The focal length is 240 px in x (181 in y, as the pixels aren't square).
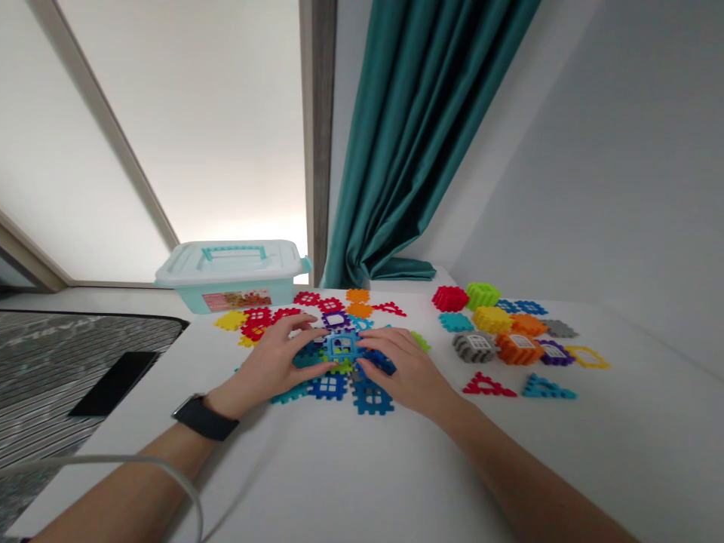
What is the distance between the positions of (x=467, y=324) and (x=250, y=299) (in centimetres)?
43.2

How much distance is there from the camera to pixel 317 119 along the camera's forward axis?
75.4cm

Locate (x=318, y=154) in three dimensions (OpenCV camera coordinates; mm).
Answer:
(-158, -562, 833)

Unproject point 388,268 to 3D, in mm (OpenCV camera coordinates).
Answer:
(123, -17, 1149)

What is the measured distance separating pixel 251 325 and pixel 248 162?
1.132 meters

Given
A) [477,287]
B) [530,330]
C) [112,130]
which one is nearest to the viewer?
[530,330]

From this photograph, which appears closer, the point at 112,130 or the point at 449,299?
the point at 449,299

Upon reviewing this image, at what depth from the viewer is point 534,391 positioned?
378 mm

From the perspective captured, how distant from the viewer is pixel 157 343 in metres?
0.551

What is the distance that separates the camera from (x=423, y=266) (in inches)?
46.87

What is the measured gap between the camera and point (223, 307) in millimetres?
435

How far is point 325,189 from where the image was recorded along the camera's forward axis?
3.039 ft

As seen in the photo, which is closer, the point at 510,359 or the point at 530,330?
the point at 510,359

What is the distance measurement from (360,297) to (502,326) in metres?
0.282

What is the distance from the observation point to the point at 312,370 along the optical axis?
299mm

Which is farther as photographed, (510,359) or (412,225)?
(412,225)

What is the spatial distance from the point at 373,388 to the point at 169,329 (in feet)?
1.933

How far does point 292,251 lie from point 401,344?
1.085 ft

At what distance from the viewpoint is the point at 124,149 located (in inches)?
31.19

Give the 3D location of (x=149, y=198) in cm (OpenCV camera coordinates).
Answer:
(-95.2, -43.8, 96.0)

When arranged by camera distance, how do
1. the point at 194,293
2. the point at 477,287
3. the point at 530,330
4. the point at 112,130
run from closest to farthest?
the point at 194,293, the point at 530,330, the point at 477,287, the point at 112,130

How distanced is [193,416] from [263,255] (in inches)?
13.09

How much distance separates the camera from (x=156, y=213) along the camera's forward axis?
1021 millimetres
